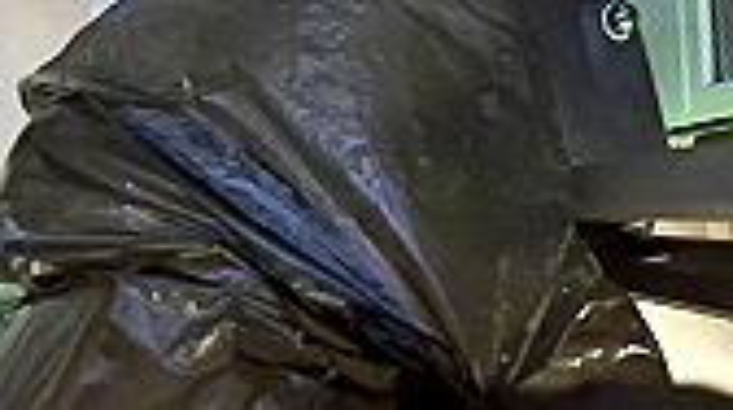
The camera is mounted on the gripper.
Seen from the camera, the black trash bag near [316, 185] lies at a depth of 12.3cm.
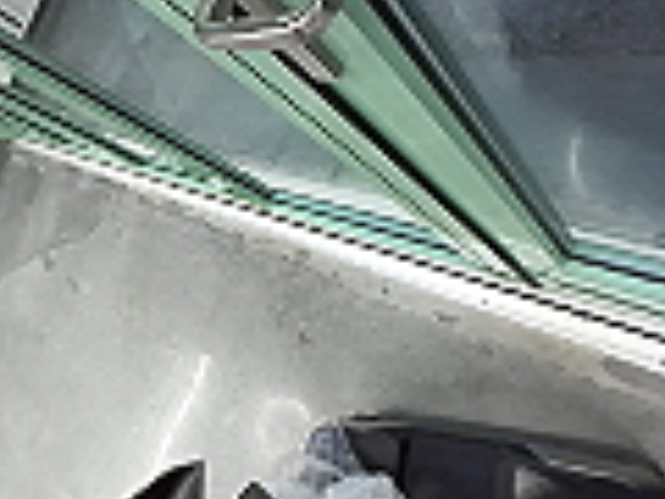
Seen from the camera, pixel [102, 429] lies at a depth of 201.5cm.
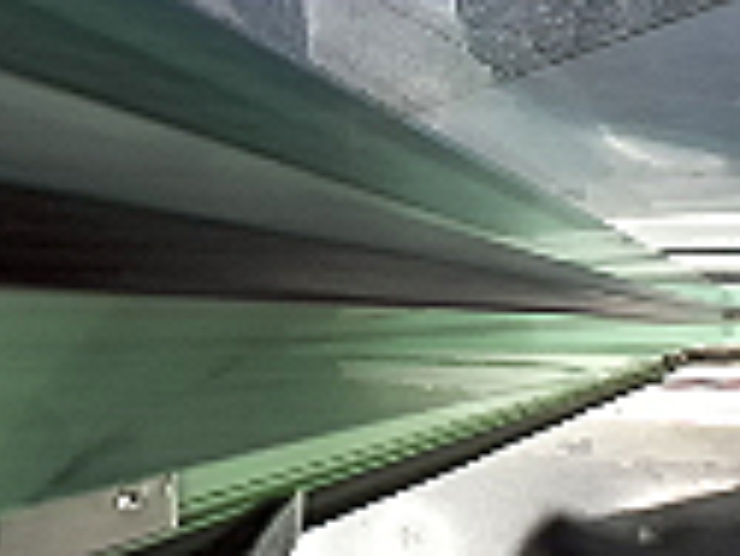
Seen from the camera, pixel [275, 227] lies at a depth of 13.1cm.
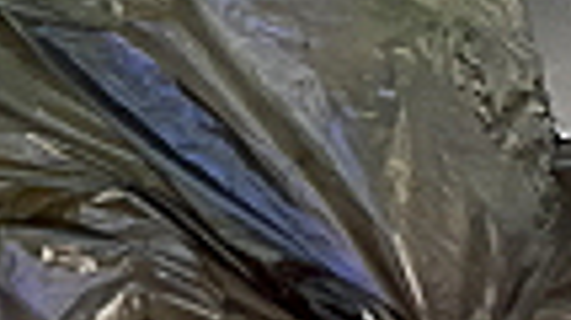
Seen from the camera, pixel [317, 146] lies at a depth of 12.9cm.
